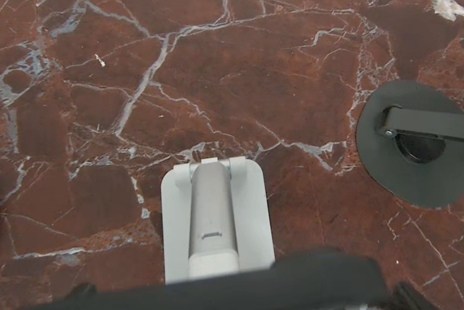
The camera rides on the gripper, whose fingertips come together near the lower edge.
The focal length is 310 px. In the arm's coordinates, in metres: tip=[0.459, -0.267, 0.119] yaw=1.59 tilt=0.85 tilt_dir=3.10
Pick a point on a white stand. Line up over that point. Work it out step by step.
White stand: pixel (216, 222)
Going straight down, the gripper lands at: (244, 300)
Gap right in the image ≈ -0.011 m
Gap up in the image ≈ 0.025 m
Image right, in the arm's axes = (cos(yaw), sin(yaw)) = (cos(1.59), sin(1.59)) = (-0.019, 1.000)
Image up, in the arm's axes = (-sin(yaw), cos(yaw)) = (-1.000, -0.019)
Move = gap right × image right + gap up × image up = -0.011 × (-0.019, 1.000) + 0.025 × (-1.000, -0.019) = (-0.025, -0.011) m
Goal = tip + move = (0.459, -0.267) + (-0.025, -0.011) = (0.434, -0.278) m
Distance to move = √((-0.025)² + (-0.011)²) = 0.027 m
Lined up already (within 0.02 m)? 0.027 ≥ 0.02, so no
